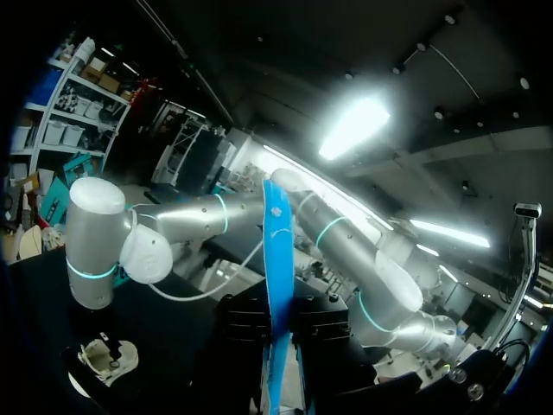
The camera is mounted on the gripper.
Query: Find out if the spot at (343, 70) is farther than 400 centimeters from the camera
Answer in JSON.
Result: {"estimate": false}
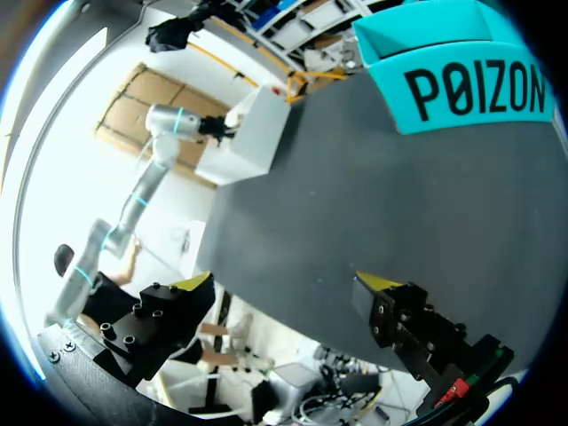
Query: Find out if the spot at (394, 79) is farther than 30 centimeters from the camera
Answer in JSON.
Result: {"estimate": false}
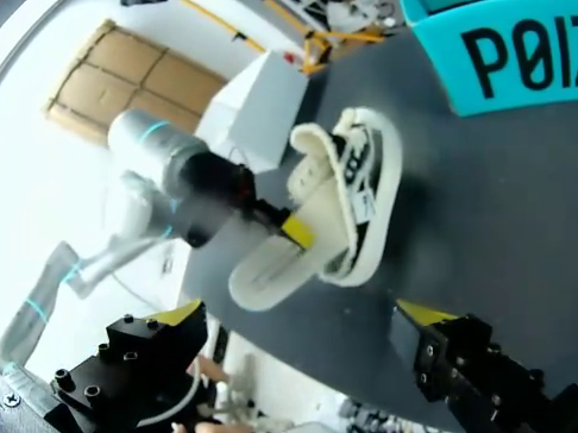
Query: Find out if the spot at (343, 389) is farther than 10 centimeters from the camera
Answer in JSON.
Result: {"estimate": true}
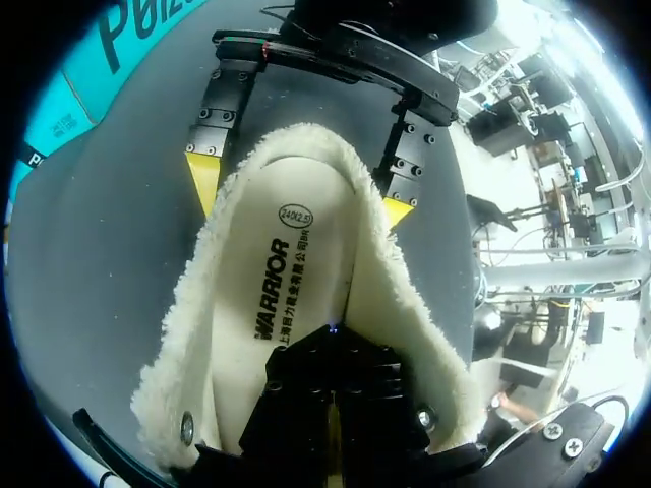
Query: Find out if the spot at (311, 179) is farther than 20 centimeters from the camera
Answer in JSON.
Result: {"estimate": false}
